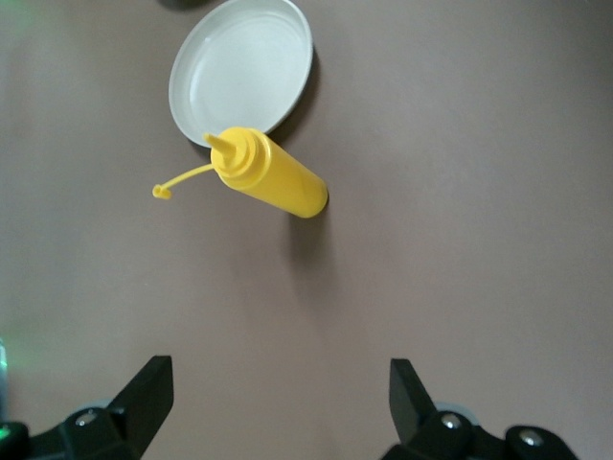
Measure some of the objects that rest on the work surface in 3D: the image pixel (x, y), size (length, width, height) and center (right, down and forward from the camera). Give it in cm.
1. yellow squeeze bottle: [246, 160], [11.2, 4.2, 15.2], [-5.1, -3.0, 33.7] cm

